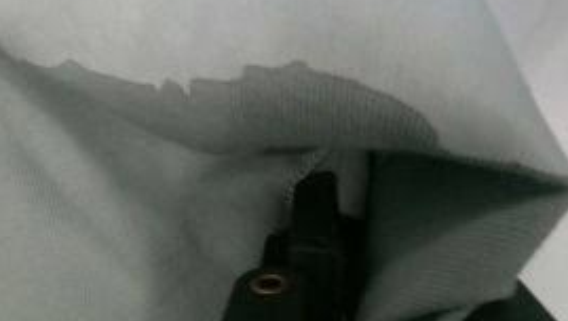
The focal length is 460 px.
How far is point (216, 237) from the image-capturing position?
0.15m

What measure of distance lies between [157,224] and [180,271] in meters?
0.02

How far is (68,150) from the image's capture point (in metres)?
0.15

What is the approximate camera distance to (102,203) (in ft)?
0.48

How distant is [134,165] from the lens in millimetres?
162

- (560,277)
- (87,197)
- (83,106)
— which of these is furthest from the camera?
(560,277)

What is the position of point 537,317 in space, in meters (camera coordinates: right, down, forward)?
(0.036, 0.022, 0.061)

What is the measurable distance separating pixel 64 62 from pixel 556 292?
236 millimetres

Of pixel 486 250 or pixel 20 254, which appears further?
pixel 20 254

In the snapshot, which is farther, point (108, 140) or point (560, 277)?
point (560, 277)

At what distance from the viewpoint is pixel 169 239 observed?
0.15 meters

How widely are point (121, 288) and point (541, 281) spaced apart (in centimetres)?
18.3

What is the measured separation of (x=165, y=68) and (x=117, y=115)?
26 mm

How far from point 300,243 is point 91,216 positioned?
0.09m

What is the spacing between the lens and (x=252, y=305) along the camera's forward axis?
6.7 centimetres

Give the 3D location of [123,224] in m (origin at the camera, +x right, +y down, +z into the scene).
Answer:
(-0.050, 0.020, 0.145)

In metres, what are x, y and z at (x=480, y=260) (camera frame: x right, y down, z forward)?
(0.030, 0.015, 0.068)

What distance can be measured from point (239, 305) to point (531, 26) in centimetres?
20.9

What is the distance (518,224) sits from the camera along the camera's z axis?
0.07m

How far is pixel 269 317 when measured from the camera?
0.208ft

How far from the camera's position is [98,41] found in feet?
0.60

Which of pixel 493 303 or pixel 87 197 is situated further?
pixel 87 197

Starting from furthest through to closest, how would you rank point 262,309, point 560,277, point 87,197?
point 560,277, point 87,197, point 262,309
